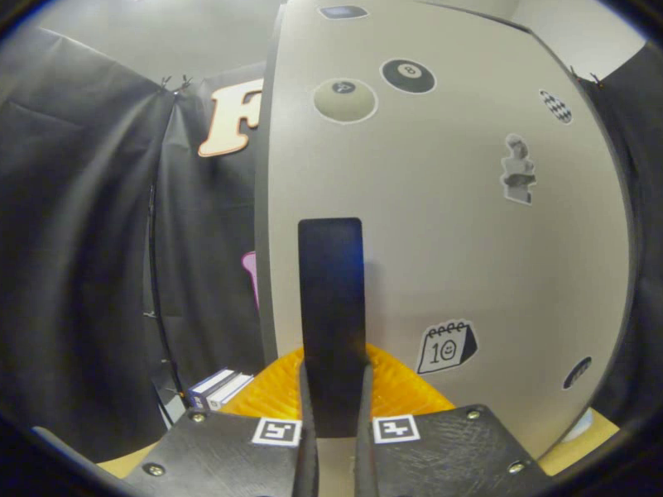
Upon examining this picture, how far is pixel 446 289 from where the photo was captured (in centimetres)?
16.2

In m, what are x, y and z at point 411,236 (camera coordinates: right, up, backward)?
(0.050, 0.009, -0.163)

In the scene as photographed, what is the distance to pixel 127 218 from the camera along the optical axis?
73.9 centimetres

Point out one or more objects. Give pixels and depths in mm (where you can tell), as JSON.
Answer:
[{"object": "white cabinet door", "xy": [449, 206], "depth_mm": 164}, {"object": "tan table", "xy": [578, 446]}, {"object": "black vertical handle", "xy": [331, 305]}, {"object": "calendar sticker", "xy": [447, 346], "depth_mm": 161}]

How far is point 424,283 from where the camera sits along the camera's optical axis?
0.16 m

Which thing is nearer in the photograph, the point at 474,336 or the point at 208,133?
the point at 474,336

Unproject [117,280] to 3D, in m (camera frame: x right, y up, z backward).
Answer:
(-0.729, -0.132, -0.709)

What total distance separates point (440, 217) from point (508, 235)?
0.190ft

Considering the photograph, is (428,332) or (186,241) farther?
(186,241)

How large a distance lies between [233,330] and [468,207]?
32.67 inches

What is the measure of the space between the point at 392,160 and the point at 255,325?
771 mm

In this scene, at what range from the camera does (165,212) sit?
839 mm

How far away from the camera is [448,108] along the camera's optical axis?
166mm

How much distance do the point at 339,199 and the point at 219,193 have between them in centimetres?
75.1

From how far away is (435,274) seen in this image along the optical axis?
6.38 inches

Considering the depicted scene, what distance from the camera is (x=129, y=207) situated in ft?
2.43

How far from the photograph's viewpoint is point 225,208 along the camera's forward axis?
79.5 centimetres
